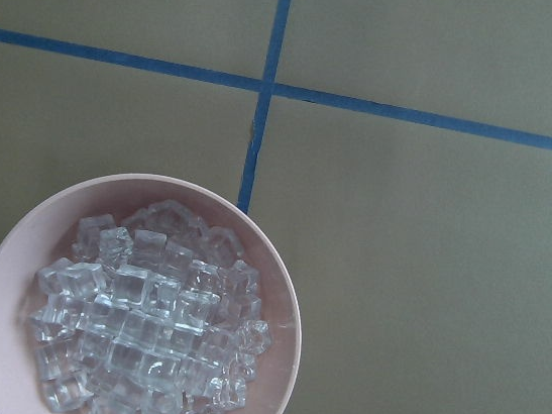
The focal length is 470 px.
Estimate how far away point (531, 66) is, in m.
0.38
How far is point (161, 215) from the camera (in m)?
0.34
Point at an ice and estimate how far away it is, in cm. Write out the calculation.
Position in the image: (66, 393)
Endpoints: (46, 400), (84, 387)
Span in pixels = sqrt((84 - 46)**2 + (400 - 387)**2) = 40 px
Real span ~ 2.8 cm
Distance = focal length * real span / span in pixels = 470 * 2.8 / 40 = 32.9 cm
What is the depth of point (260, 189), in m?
0.38
